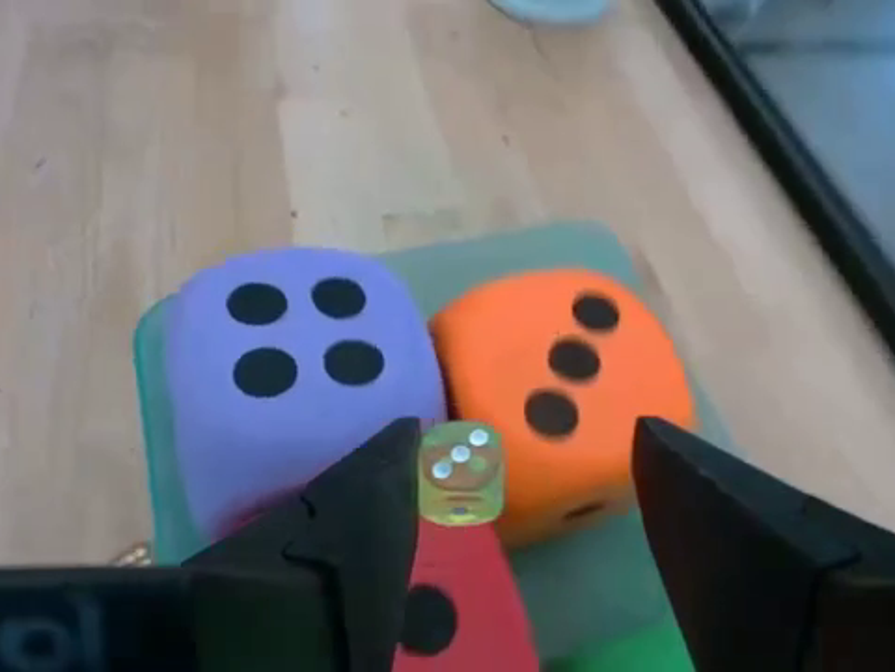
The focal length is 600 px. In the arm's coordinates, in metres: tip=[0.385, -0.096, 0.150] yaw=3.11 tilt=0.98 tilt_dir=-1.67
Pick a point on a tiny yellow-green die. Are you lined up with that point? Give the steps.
Tiny yellow-green die: pixel (463, 475)
Spot straight below the gripper: (482, 548)
Error right in the image: about -0.011 m
Error up in the image: about -0.006 m (measured in the arm's xy plane; from this camera angle, the point appears above the landing spot)
Image right, in the arm's axes = (cos(yaw), sin(yaw)) = (cos(3.11), sin(3.11)) = (-1.000, 0.032)
Image up, in the arm's axes = (-sin(yaw), cos(yaw)) = (-0.032, -1.000)
Move = error right * image right + error up * image up = -0.011 * (-1.000, 0.032) + (-0.006) * (-0.032, -1.000) = (0.011, 0.006) m
Target = tip + move = (0.385, -0.096) + (0.011, 0.006) = (0.396, -0.090) m
Length of the move = sqrt(0.011^2 + 0.006^2) = 0.013 m
Lined up (within 0.02 m)? 0.013 < 0.02, so yes
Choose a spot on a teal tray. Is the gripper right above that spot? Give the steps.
Teal tray: pixel (586, 252)
Spot straight below the gripper: (482, 548)
Error right in the image: about 0.044 m
Error up in the image: about 0.120 m
Image right, in the arm's axes = (cos(yaw), sin(yaw)) = (cos(3.11), sin(3.11)) = (-1.000, 0.032)
Image up, in the arm's axes = (-sin(yaw), cos(yaw)) = (-0.032, -1.000)
Move = error right * image right + error up * image up = 0.044 * (-1.000, 0.032) + 0.120 * (-0.032, -1.000) = (-0.048, -0.119) m
Target = tip + move = (0.385, -0.096) + (-0.048, -0.119) = (0.337, -0.215) m
Length of the move = sqrt((-0.048)^2 + (-0.119)^2) = 0.128 m
Lined up (within 0.02 m)? 0.128 >= 0.02, so no
